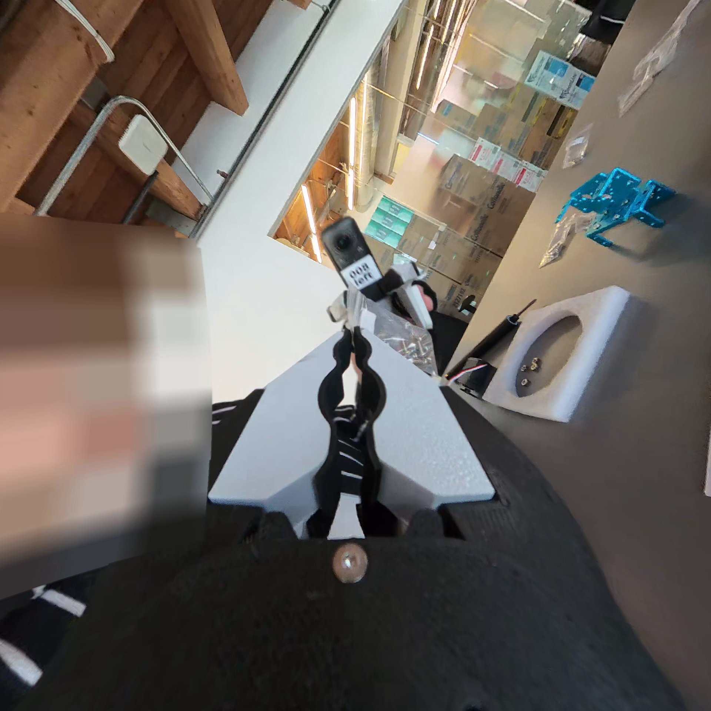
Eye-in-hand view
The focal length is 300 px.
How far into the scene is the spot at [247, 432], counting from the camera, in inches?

3.1 in

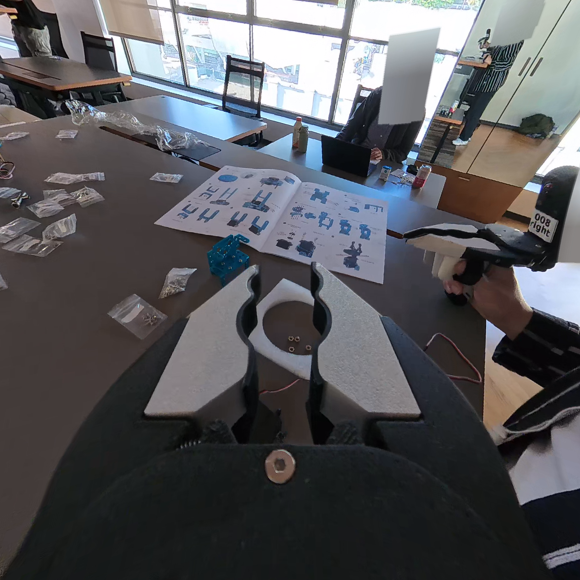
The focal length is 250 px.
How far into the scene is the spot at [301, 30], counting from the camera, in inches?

112.9 in

